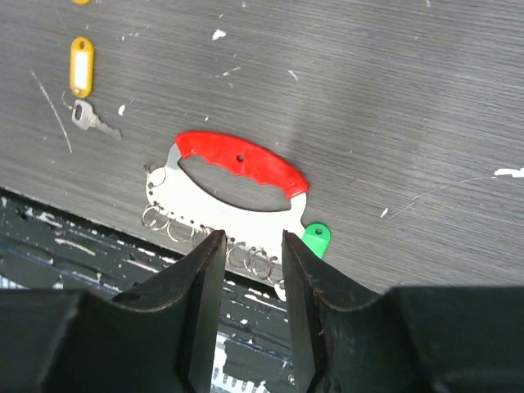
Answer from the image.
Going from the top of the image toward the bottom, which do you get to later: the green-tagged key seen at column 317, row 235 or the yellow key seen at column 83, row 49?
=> The green-tagged key.
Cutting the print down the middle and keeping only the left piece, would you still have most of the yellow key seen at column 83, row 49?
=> Yes.
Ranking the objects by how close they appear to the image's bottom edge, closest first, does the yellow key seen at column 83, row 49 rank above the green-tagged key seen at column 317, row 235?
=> No.
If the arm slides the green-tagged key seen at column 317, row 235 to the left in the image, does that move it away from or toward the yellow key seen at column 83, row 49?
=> Toward.
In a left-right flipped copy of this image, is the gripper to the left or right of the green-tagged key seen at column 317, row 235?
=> Right.
